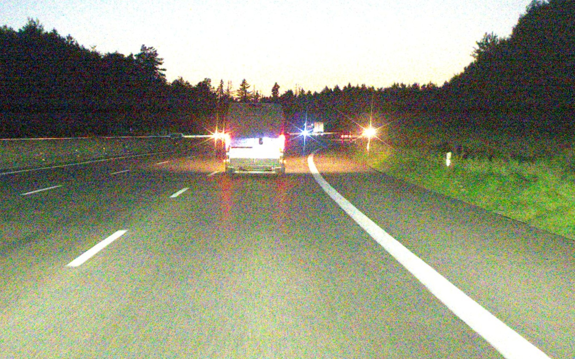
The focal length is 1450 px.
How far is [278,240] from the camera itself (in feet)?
66.9

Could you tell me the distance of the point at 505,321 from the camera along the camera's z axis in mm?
11991

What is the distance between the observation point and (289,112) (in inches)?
1838

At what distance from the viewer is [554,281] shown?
1527cm

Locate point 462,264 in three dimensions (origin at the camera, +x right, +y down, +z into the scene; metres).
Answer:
(2.06, 0.99, 17.11)

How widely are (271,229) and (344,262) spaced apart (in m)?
5.39

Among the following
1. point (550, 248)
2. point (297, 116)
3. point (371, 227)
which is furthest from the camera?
point (297, 116)

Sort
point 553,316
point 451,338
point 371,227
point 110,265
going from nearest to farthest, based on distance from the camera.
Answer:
point 451,338 < point 553,316 < point 110,265 < point 371,227

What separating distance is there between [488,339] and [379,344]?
913 millimetres

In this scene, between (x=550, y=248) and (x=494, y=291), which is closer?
(x=494, y=291)

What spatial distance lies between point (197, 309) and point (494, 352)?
10.2 ft

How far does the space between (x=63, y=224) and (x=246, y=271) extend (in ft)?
26.9

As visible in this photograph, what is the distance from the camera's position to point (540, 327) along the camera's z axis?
11.7m

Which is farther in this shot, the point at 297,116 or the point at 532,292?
the point at 297,116

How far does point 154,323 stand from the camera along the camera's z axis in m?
11.5

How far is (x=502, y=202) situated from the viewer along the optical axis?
99.0 ft

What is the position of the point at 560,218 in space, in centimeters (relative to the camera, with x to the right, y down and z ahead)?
(456, 64, 2427)

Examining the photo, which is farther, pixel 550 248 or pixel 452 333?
pixel 550 248

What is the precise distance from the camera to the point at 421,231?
74.1 feet

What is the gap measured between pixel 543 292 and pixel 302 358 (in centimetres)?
486

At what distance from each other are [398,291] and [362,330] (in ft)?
9.39

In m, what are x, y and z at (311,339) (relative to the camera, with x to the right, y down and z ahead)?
(0.18, 1.18, 10.75)

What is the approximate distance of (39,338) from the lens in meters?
10.6
